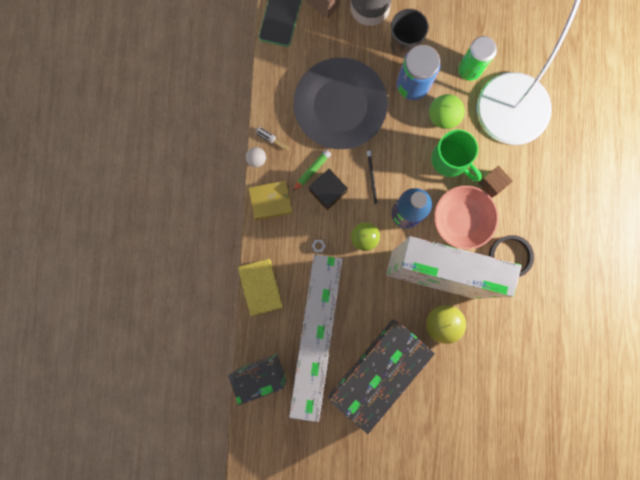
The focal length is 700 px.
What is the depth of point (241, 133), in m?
2.333
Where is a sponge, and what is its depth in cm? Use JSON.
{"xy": [260, 287], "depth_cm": 146.1}
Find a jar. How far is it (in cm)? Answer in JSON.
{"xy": [418, 72], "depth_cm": 138.7}
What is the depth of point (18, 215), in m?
2.307
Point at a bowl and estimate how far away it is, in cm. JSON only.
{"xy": [466, 217], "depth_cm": 150.7}
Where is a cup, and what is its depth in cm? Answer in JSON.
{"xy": [407, 31], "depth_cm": 153.0}
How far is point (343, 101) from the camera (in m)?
1.531
